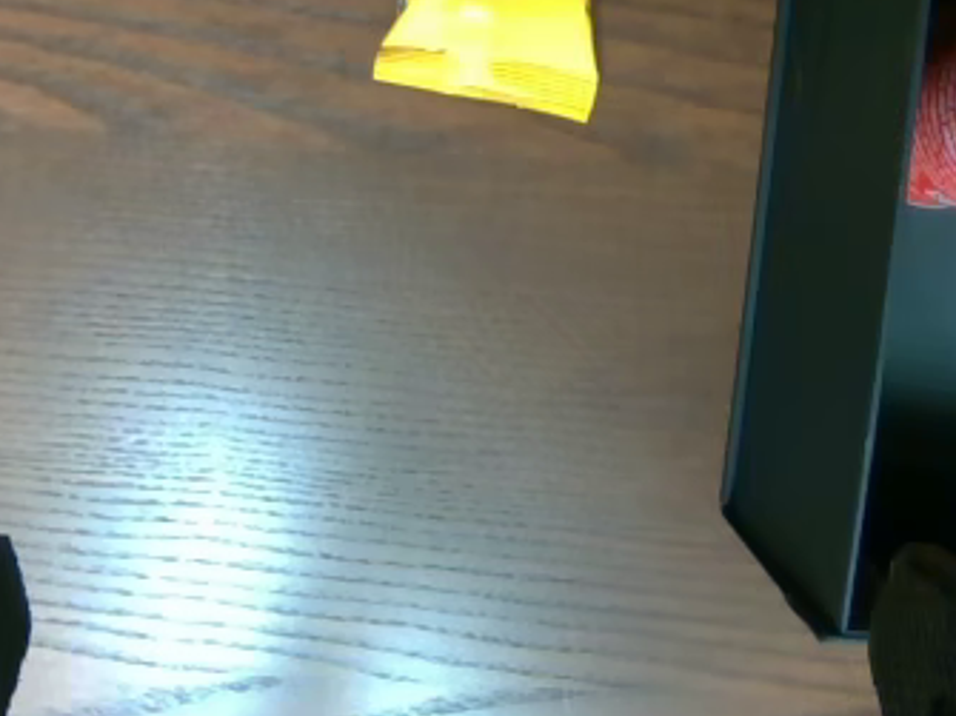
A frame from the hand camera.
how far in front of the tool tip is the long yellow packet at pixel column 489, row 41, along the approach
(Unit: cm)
19.4
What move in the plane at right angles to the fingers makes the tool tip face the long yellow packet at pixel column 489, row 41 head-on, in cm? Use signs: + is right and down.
(1.3, -1.1)
